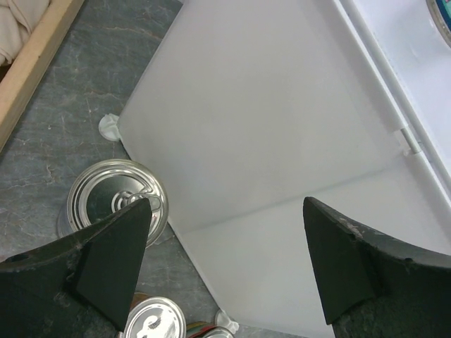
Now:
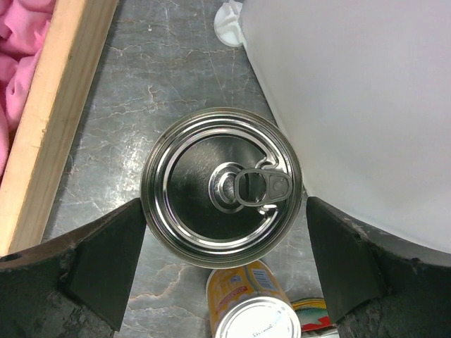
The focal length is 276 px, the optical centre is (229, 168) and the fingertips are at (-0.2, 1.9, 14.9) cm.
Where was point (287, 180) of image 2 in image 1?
[159, 200]
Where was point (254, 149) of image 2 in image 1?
[138, 183]
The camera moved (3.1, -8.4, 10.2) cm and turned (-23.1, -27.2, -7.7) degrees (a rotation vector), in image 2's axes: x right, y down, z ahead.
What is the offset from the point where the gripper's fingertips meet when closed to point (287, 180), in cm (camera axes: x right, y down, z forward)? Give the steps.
Match in image 1: (159, 200)
Lens distortion: small
Without the rotation = (159, 200) rotated by (23.1, 27.2, 7.7) degrees = (298, 84)
Disparity in y = 84 - 180 = -96 px
Pixels from centre = 84 - 168 = -84 px
Depth = (focal length · move down - pixels from centre · move ahead) / disparity = (276 · (-8.4) - (-84) · 10.2) / (-96) = (-2318.4 - (-856.8)) / (-96) = -1461.6 / (-96) = 15.2 cm
Right of the camera = (x - centre x) · depth / focal length = (287 - 229) · 15.2 / 276 = 3.2 cm
Down from the camera = (y - centre y) · depth / focal length = (180 - 168) · 15.2 / 276 = 0.7 cm
From the fingertips = (right, down, depth) - fingertips = (3.2, 0.7, 15.2) - (-0.2, 1.9, 14.9) = (3.4, -1.2, 0.3) cm
Between the fingers? maybe
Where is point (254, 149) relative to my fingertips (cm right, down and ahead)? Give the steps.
Match in image 1: (138, 183)
Lens distortion: small
Without the rotation = (138, 183) rotated by (23.1, 27.2, 7.7) degrees = (279, 64)
Disparity in y = 64 - 149 = -85 px
Pixels from centre = 64 - 168 = -104 px
Depth = (focal length · move down - pixels from centre · move ahead) / disparity = (276 · (-8.4) - (-104) · 10.2) / (-85) = (-2318.4 - (-1060.8)) / (-85) = -1257.6 / (-85) = 14.8 cm
Right of the camera = (x - centre x) · depth / focal length = (254 - 229) · 14.8 / 276 = 1.3 cm
Down from the camera = (y - centre y) · depth / focal length = (149 - 168) · 14.8 / 276 = -1.0 cm
From the fingertips = (right, down, depth) - fingertips = (1.3, -1.0, 14.8) - (-0.2, 1.9, 14.9) = (1.5, -2.9, -0.1) cm
Between the fingers? no
